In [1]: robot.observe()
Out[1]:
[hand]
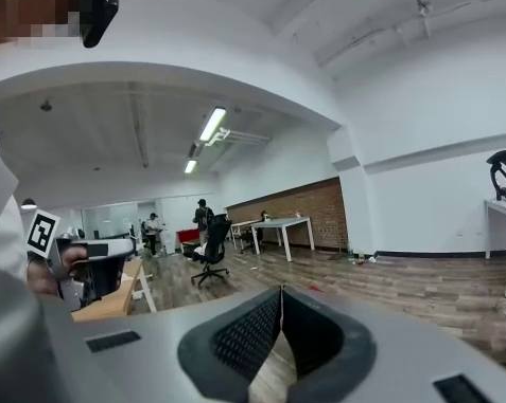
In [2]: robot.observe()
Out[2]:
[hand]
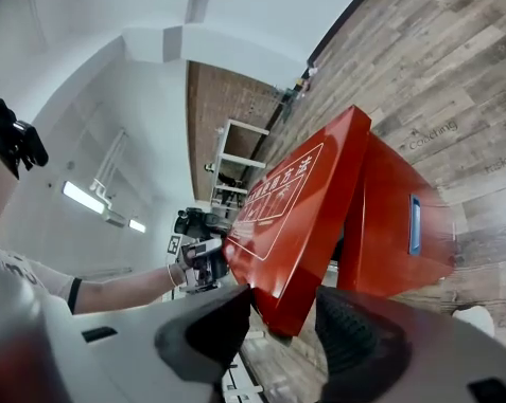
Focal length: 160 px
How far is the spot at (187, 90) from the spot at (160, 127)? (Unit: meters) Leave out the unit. 1.03
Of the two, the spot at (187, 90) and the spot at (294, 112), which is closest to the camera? spot at (294, 112)
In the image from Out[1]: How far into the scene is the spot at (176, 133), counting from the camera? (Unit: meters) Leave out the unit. 4.08
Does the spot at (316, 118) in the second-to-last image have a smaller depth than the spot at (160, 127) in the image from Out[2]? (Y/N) Y
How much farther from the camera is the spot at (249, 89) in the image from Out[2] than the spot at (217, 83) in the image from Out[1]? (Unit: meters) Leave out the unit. 0.78
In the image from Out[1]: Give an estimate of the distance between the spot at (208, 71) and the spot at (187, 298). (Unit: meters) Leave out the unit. 2.57
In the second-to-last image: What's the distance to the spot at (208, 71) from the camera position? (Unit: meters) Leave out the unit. 1.08
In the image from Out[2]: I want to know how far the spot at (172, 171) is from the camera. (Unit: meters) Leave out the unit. 4.14
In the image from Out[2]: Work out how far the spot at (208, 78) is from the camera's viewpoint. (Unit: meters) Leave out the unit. 1.91
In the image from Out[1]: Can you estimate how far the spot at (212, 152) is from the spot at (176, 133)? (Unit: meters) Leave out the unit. 1.33
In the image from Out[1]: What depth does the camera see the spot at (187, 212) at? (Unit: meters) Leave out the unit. 6.17
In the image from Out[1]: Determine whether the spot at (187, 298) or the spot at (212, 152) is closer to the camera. spot at (187, 298)
